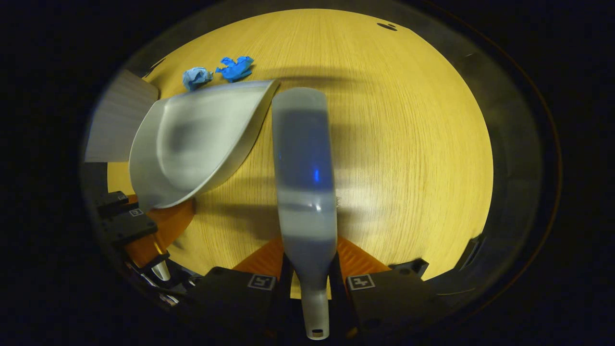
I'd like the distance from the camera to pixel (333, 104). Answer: Approx. 13.1 centimetres
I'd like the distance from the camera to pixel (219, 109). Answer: Approx. 13.2 centimetres
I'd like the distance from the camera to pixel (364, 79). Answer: Approx. 12.9 centimetres
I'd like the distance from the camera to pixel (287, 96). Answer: Approx. 8.0 centimetres
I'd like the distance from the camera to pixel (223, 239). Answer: Approx. 13.7 centimetres
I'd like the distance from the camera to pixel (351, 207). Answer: Approx. 13.2 centimetres
